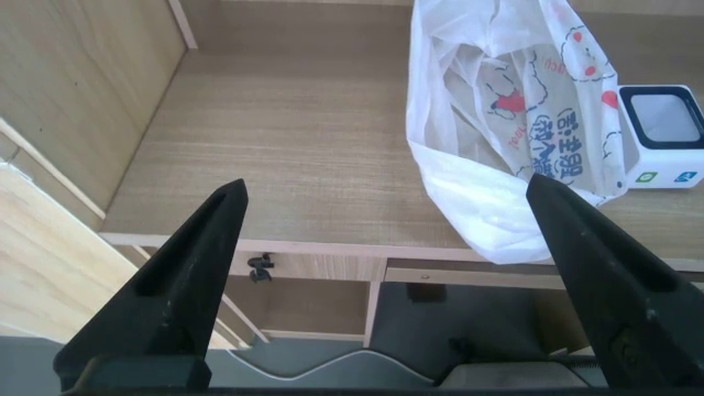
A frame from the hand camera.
| depth of the shopping bag at column 496, row 121 | 19 inches. |
| the spot at pixel column 229, row 215 vs the spot at pixel column 116, row 117 farther | The spot at pixel column 116, row 117. |
| the spot at pixel column 162, row 84 or the spot at pixel column 430, row 223 farther away | The spot at pixel column 162, row 84. |
| distance from camera to the spot at pixel column 432, row 63 | 18 inches. |
| the spot at pixel column 671, row 277 depth value | 3 inches. |
| measured depth of the spot at pixel column 351, row 262 | 18 inches. |
